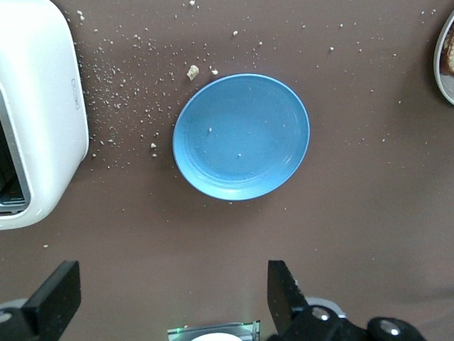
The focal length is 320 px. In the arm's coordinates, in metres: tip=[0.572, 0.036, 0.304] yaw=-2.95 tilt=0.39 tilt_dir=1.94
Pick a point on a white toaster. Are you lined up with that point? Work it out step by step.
White toaster: at (6, 102)
Where the gripper would land: (170, 91)
Gap right in the image: about -0.136 m
Gap up in the image: about 0.047 m, ignoring height (the point only appears below the landing spot because of the viewpoint)
Image right, in the arm's axes = (cos(yaw), sin(yaw)) = (cos(-2.95), sin(-2.95)) = (-0.982, -0.190)
Image up, in the arm's axes = (-sin(yaw), cos(yaw)) = (0.190, -0.982)
Move = gap right * image right + gap up * image up = -0.136 * (-0.982, -0.190) + 0.047 * (0.190, -0.982) = (0.142, -0.020) m
Goal = tip + move = (0.572, 0.036) + (0.142, -0.020) = (0.714, 0.016) m
Length of the move = sqrt(0.142^2 + (-0.020)^2) = 0.143 m
Lined up (within 0.02 m)? 0.143 >= 0.02, so no
